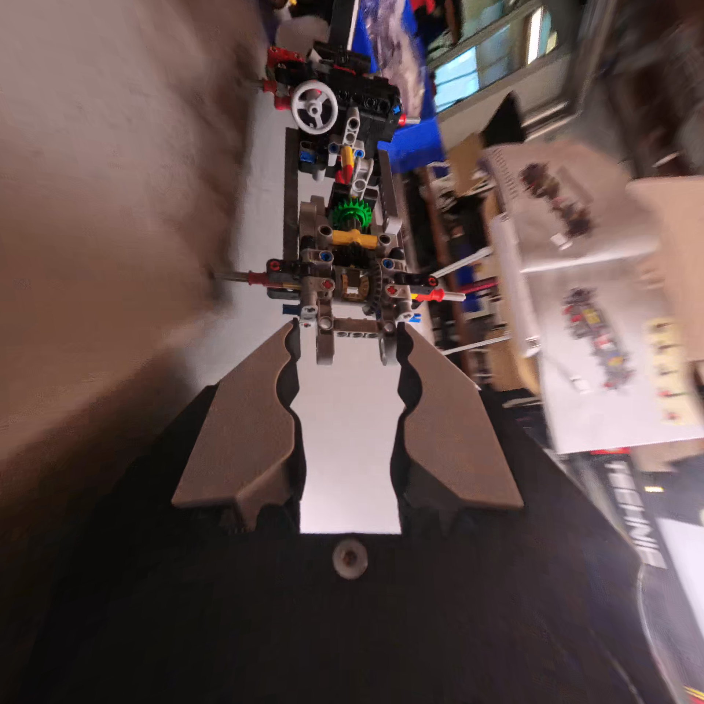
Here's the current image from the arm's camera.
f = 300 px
the white steering wheel at (314, 107) or the open instruction booklet at (590, 304) nearer to camera
Reply in plain English.

The white steering wheel sits closer.

what is distance of the spot at pixel (601, 350) to the camera
Round it. Reply in plain English.

Its depth is about 16 in.

how far the white steering wheel at (314, 107) from the open instruction booklet at (590, 304)
Round it. Reply in plain English.

Looks like 17 in.

How far off is the spot at pixel (683, 84) from whoever took this picture? Round it. Reply in plain English.

Somewhere near 99 in.

Which would the camera see as farther away: the spot at pixel (611, 286) or the spot at pixel (404, 424)? Reply in plain English.

the spot at pixel (611, 286)

From where the camera stands, is the spot at pixel (640, 564) or the spot at pixel (108, 143) closer? Reply in plain English.

The spot at pixel (108, 143) is closer.

Estimate the camera's range to the spot at pixel (382, 404). Round it. Reply in plain English.

Its depth is about 12 in.

